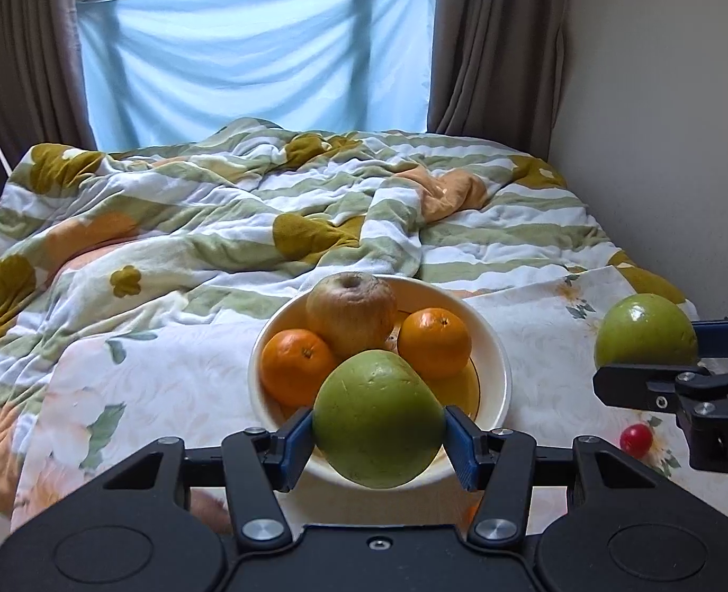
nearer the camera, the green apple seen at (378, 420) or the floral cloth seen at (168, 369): the green apple
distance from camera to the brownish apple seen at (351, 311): 285 mm
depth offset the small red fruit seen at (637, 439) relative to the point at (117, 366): -71 mm
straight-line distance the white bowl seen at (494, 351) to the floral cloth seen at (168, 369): 278 mm
